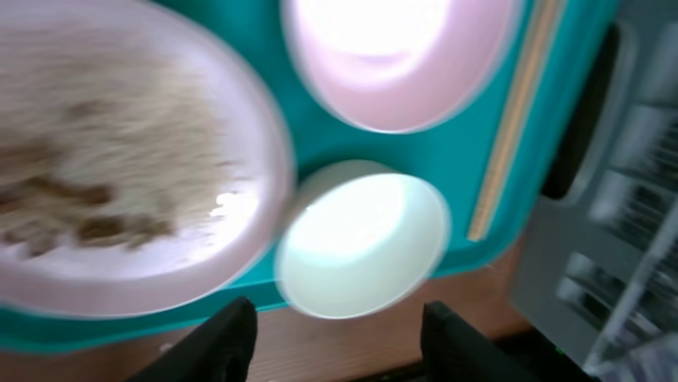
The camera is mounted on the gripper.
- How far forward must the end effector still travel before its fingertips come level with the bowl seen at (363, 243)? Use m. Reply in plain English.
- Estimated 0.163 m.
- How far forward must the end effector still travel before its fingertips come level with the teal tray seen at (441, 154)? Use m. Reply in plain English.
- Estimated 0.181 m.
- hmm, the teal tray... left of my hand or right? Reply in plain English.
- right
- By how much, and which way, is the bowl seen at (363, 243) off to the side of the gripper? Use m. Reply in plain English.
- About 0.020 m to the right, I think.
